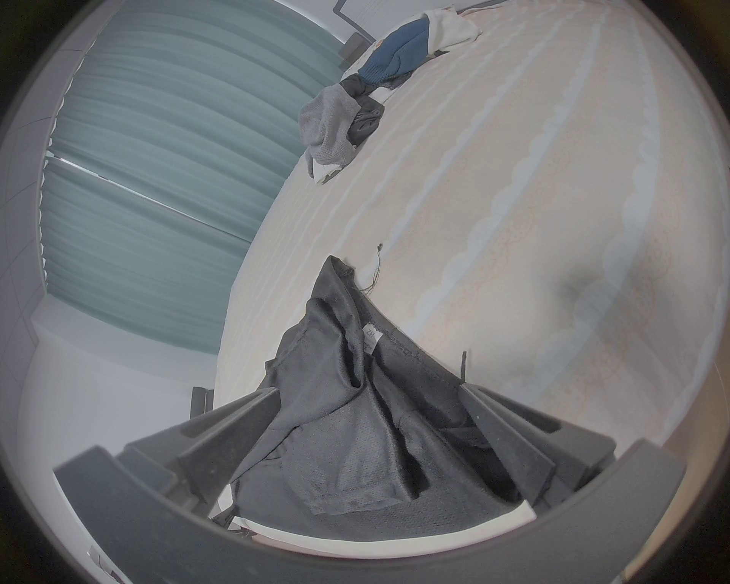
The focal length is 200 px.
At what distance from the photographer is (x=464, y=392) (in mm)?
83

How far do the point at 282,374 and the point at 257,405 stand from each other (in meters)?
0.161

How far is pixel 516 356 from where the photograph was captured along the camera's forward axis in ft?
0.251

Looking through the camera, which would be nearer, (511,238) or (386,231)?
(511,238)

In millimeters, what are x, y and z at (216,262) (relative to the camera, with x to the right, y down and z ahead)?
(-1274, -258, 1442)

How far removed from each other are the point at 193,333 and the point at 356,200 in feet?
8.336

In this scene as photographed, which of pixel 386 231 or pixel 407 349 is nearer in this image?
pixel 407 349

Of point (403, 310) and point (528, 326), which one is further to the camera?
point (403, 310)

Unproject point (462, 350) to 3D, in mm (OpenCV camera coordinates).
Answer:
(54, 32, 98)

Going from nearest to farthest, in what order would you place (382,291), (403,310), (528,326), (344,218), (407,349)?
(528,326), (407,349), (403,310), (382,291), (344,218)

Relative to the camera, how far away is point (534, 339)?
72mm

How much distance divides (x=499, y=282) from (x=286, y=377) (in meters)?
0.223

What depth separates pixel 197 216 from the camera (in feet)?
3.829

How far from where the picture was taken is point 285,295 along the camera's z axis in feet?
1.083

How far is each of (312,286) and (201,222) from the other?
5.318ft

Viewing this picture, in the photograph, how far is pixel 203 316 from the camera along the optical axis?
171.0cm

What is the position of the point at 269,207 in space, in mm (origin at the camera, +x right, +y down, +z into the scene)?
(-723, -648, 1341)

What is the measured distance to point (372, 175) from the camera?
24.5 centimetres

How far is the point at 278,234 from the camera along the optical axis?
1.880 feet

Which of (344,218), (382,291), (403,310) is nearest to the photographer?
(403,310)

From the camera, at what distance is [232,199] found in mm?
1207

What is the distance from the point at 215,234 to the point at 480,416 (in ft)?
5.998

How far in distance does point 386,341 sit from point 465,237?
9.0 cm
